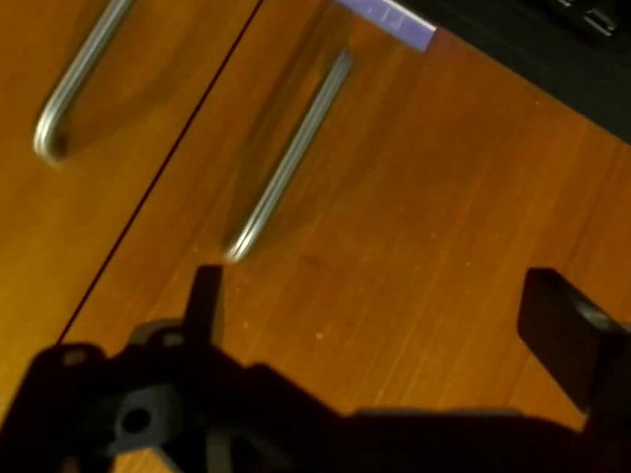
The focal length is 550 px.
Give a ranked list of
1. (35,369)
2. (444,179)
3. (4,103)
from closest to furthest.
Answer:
(35,369) → (4,103) → (444,179)

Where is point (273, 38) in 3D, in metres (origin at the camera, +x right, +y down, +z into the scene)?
(-0.020, -0.092, 0.256)

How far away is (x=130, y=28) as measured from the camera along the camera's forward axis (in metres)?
0.24

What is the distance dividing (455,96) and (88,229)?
0.597 feet

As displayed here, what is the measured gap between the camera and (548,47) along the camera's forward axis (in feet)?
2.10

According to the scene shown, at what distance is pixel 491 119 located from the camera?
10.92 inches

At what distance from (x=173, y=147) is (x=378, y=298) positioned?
0.12 meters

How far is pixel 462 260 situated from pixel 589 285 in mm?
67

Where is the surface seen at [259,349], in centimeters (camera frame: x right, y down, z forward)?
(-2.5, 4.9, 24.1)

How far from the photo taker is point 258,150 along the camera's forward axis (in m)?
0.25

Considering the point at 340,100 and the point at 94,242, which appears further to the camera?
the point at 340,100

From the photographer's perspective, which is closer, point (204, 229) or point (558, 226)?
point (204, 229)

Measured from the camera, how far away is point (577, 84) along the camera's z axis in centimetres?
64.5

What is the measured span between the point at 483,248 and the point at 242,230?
0.12 m

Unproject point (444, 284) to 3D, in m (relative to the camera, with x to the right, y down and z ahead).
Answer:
(0.060, 0.022, 0.264)

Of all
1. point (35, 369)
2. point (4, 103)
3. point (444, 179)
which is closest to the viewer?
point (35, 369)

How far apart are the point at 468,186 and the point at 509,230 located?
0.03m

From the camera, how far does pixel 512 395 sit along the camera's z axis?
26.7cm

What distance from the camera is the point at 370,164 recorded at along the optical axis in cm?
26.1

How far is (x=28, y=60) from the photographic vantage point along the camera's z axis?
0.760ft

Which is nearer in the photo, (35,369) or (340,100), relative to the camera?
(35,369)

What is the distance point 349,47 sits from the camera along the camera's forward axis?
26.4 cm

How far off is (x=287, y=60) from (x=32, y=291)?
0.499 feet
